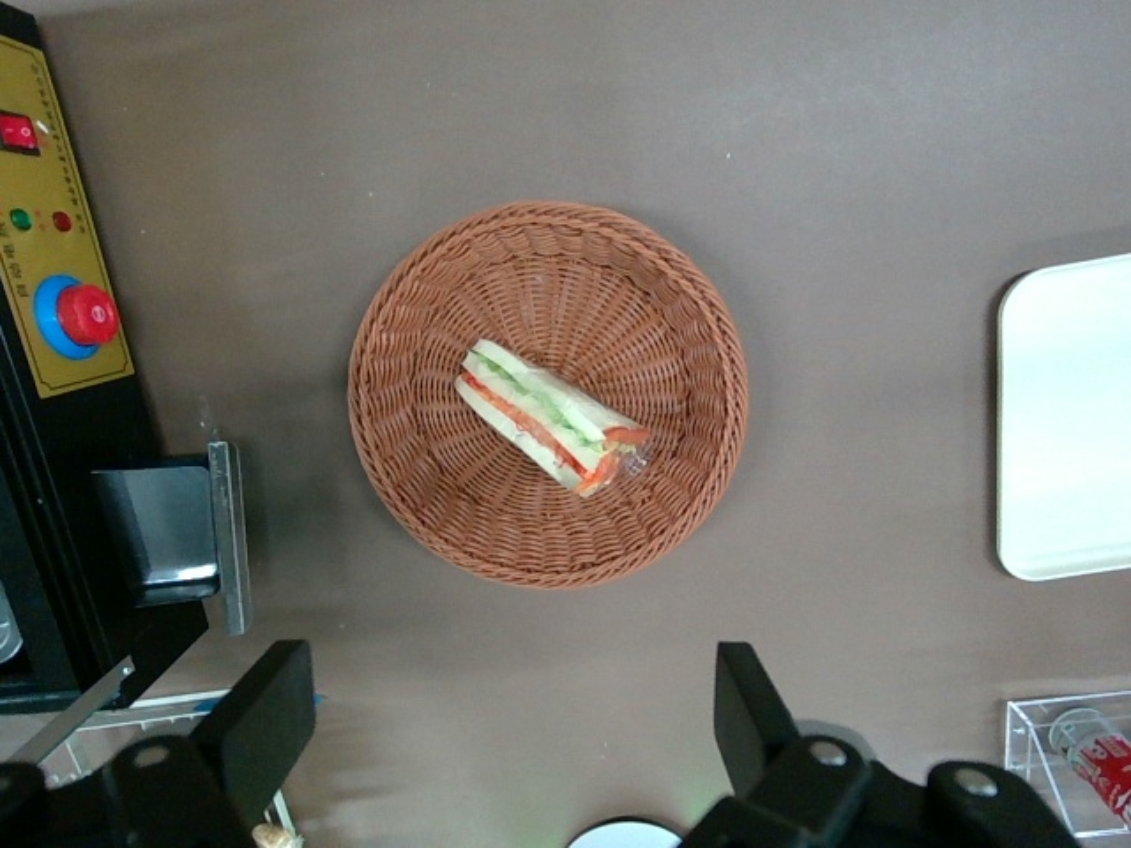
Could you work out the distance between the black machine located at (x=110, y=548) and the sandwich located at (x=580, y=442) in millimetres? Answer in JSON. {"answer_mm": 364}
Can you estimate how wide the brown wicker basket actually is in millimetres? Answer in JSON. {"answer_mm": 289}
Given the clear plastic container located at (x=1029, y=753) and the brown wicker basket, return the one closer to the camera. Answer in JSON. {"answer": "brown wicker basket"}
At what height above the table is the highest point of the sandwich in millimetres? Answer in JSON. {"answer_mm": 129}
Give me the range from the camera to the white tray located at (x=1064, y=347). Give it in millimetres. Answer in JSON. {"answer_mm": 529}
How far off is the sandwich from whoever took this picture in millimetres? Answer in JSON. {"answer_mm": 444}
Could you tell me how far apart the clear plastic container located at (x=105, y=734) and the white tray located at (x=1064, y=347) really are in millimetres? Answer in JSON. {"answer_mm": 925}
